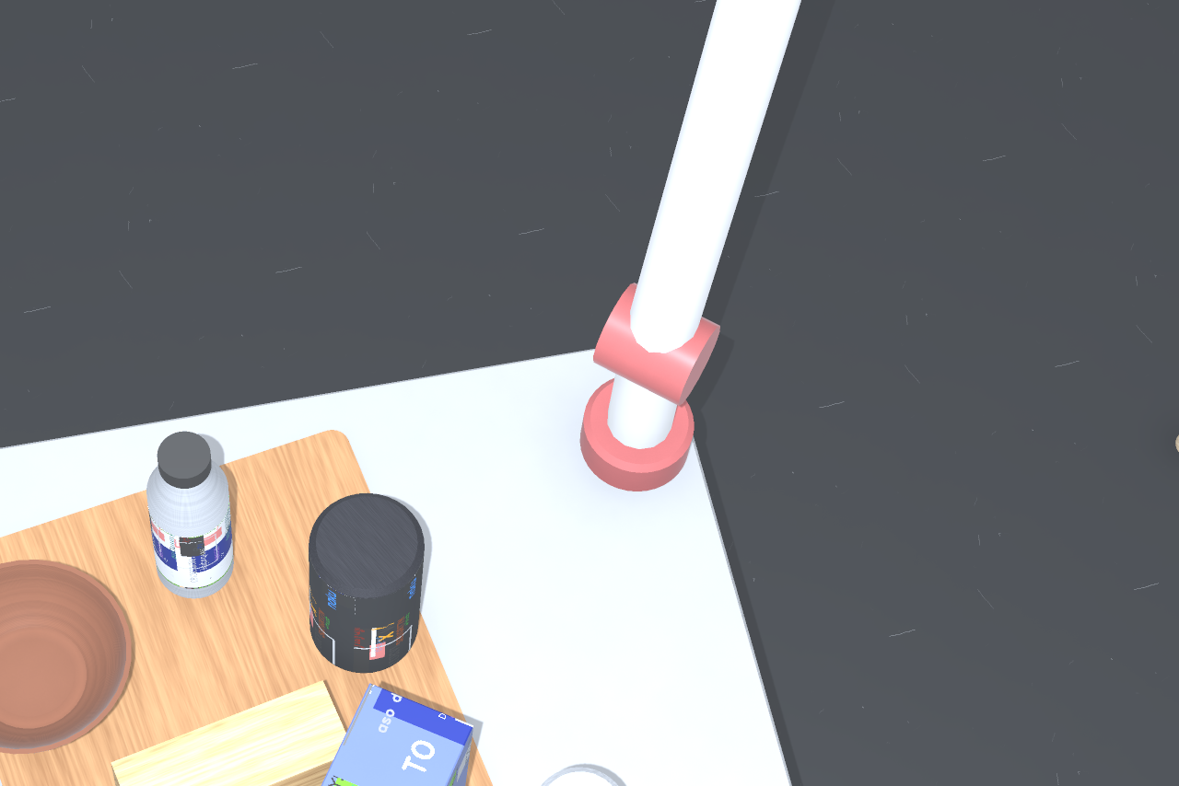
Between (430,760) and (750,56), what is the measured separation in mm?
410

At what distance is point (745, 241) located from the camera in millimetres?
2505

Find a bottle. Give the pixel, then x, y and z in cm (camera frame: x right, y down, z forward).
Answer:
[190, 517], at (-22.9, 7.2, 154.7)

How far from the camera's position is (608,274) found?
2.476 m

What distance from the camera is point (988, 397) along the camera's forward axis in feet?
8.040

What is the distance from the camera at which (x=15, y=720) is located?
5.225 ft

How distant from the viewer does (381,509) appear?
60.92 inches

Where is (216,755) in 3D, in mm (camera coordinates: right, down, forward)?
(-214, 208, 1547)

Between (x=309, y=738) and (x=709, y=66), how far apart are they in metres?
0.462

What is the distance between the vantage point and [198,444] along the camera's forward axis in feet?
5.006

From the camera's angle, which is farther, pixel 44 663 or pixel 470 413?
pixel 470 413

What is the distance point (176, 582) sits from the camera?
5.331 ft

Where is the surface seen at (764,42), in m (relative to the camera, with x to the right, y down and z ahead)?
(0.088, -0.177, 1.359)

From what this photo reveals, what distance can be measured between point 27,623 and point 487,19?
1.123m

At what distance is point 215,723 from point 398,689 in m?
0.124

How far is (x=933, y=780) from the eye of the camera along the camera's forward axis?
7.456ft

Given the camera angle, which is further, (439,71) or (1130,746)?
(439,71)

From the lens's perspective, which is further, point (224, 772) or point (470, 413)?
point (470, 413)
